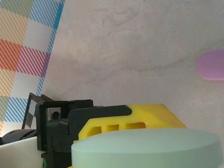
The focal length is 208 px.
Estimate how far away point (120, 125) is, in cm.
11.2
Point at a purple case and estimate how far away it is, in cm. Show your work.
Location: (220, 64)
Edges: (220, 49), (220, 81)
Size in the image = 81 - 49 = 32 px
Actual size ≈ 4.3 cm
Distance = focal length · actual size / size in the image = 208 · 4.3 / 32 = 27.9 cm
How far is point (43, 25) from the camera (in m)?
0.693
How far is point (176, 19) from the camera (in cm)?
35.9
